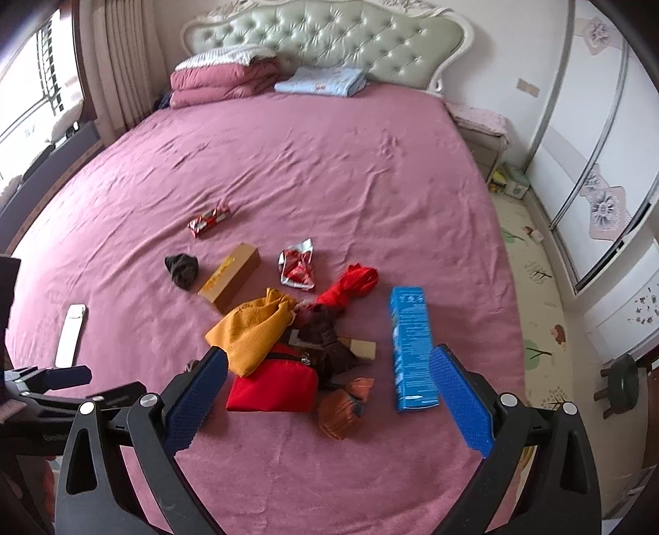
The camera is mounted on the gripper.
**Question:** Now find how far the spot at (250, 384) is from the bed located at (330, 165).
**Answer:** 56.4cm

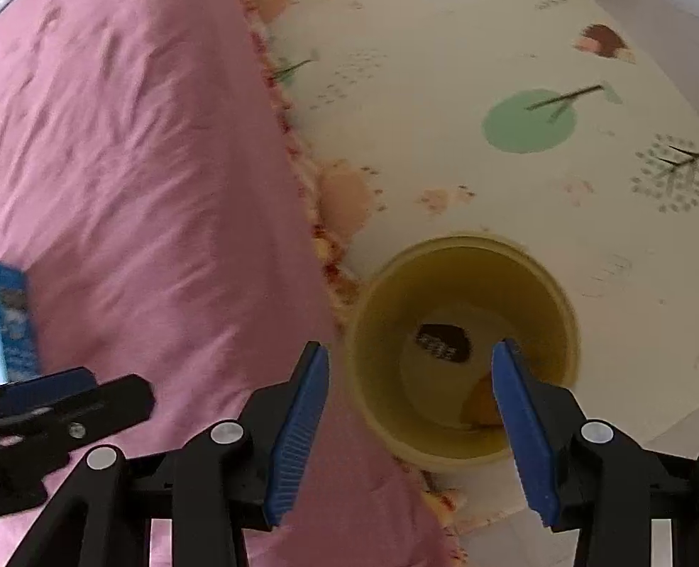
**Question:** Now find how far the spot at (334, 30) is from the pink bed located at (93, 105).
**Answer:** 79.9cm

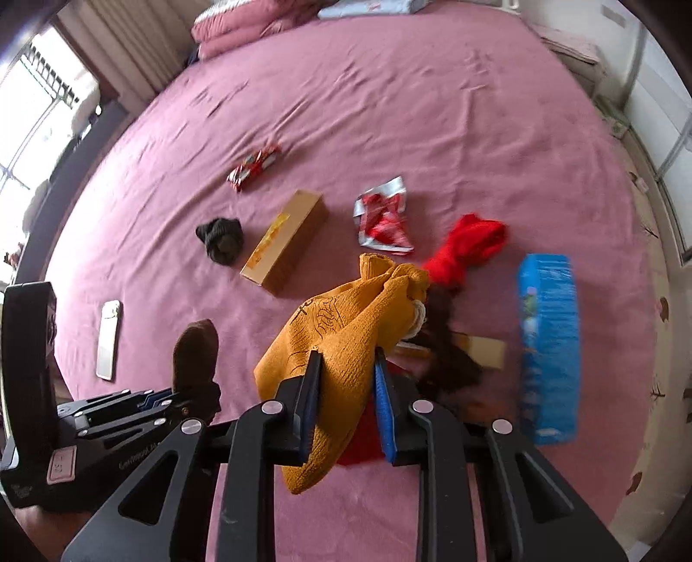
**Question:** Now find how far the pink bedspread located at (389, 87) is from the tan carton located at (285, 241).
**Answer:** 38.2cm

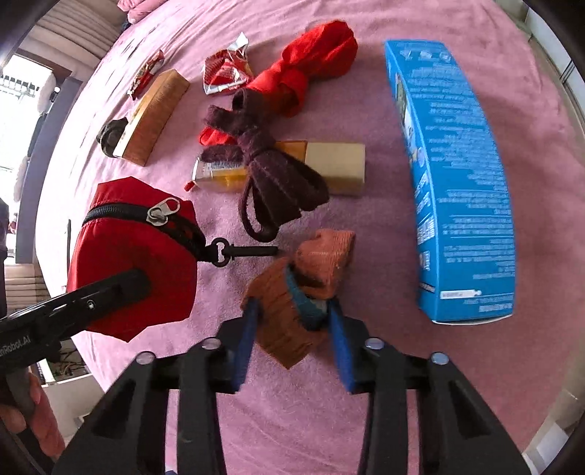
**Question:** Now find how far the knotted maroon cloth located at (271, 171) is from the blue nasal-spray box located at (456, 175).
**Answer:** 9.2cm

